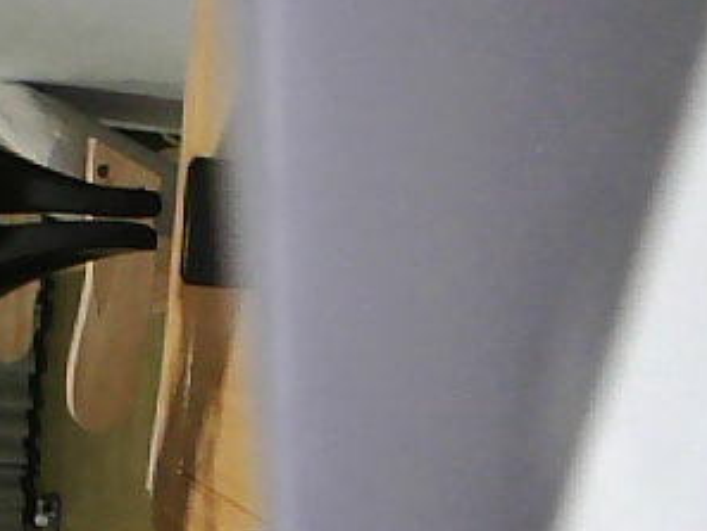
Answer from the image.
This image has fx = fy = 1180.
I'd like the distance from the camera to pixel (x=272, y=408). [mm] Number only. 65
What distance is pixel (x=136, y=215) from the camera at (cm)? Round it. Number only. 29
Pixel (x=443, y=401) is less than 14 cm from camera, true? Yep.
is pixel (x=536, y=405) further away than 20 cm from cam Nope.
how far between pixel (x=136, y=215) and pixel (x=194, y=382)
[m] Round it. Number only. 0.23
